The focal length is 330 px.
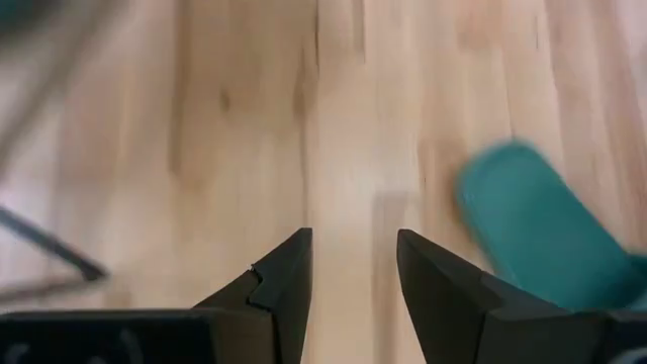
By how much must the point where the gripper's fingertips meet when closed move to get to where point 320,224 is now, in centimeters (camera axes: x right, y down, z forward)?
(-1.5, 1.5, 16.8)

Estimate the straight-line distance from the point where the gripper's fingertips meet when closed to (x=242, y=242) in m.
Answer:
0.185

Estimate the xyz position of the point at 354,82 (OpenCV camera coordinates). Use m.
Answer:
(0.025, -0.093, 0.297)

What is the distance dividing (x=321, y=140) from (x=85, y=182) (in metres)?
0.204

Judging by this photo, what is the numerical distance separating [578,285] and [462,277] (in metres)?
0.254

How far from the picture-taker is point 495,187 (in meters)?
0.259

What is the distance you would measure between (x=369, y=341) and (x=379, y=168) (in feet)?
0.473

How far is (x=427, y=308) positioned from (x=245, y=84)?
26.1 cm

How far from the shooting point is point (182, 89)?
0.288 metres

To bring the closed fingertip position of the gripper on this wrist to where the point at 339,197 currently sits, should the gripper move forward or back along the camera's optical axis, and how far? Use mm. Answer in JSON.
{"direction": "forward", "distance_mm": 172}

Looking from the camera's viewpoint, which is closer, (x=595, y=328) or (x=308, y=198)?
(x=595, y=328)

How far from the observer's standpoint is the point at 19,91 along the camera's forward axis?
0.921 feet

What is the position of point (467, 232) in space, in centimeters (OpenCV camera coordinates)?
(12.2, 4.1, 28.2)

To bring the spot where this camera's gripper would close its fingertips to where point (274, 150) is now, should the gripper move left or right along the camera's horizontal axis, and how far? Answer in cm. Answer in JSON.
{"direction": "left", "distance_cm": 5.5}

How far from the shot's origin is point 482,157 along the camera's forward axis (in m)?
0.259

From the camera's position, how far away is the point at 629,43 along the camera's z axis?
0.310m

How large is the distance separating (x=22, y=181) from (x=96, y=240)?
81 millimetres

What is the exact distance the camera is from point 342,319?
0.880 ft

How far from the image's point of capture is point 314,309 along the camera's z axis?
0.269 meters

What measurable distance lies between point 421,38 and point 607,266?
246 millimetres

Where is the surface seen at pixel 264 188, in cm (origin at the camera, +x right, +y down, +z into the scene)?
(-5.3, 0.3, 28.0)

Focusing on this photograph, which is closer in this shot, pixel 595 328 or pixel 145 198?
pixel 595 328

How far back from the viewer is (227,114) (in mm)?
287

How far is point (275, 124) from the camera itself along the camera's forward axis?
288 millimetres
